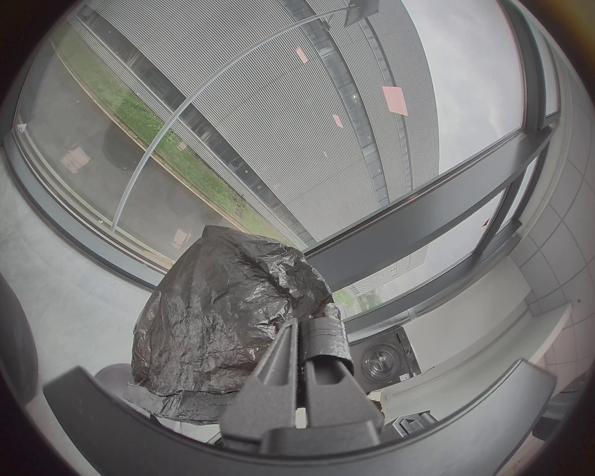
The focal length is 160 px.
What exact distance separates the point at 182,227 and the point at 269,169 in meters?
0.324

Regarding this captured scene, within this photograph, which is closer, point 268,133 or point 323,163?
point 268,133

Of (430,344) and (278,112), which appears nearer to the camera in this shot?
(278,112)

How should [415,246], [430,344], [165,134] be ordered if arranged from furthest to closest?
[430,344] > [415,246] > [165,134]

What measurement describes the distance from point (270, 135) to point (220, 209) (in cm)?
23.6

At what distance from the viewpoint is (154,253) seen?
474 mm

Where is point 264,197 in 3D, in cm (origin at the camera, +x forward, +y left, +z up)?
(42.0, 8.9, 11.2)

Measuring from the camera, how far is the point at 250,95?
0.238 m

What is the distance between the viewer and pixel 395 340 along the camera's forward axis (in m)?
1.561

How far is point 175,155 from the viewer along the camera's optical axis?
284 millimetres

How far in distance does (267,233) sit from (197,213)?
0.223 m

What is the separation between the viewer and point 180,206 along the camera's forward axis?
382 mm

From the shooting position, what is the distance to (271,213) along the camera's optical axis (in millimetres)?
464

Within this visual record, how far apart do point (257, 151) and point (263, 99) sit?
112mm

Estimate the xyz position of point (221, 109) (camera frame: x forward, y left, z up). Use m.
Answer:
(0.244, 0.150, 0.258)

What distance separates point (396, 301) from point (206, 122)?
7.091 feet

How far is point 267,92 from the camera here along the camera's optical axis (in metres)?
0.241

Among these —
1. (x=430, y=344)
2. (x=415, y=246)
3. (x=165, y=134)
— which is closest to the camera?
(x=165, y=134)

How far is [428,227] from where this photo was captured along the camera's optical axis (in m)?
0.465

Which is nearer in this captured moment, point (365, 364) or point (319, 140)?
point (319, 140)

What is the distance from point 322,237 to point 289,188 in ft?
0.788

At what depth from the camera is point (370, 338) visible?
1.741 m

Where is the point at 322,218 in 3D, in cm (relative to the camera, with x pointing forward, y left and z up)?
(51.0, -7.8, 7.0)
